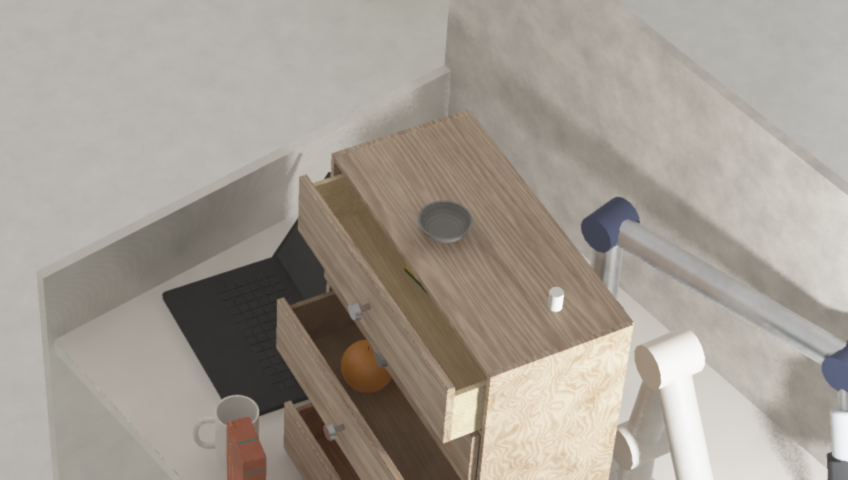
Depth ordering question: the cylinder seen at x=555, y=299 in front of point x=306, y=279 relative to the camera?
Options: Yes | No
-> Yes
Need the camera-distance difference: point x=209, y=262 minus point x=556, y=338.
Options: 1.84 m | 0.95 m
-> 0.95 m
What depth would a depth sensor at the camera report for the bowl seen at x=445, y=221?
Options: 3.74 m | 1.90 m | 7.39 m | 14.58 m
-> 3.74 m
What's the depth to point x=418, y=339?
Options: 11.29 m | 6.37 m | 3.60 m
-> 3.60 m
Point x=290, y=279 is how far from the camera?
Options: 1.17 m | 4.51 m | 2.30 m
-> 4.51 m
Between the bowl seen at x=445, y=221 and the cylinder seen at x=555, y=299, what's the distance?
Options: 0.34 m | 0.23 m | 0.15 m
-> 0.23 m
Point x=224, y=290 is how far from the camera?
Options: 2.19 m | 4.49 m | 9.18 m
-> 4.49 m
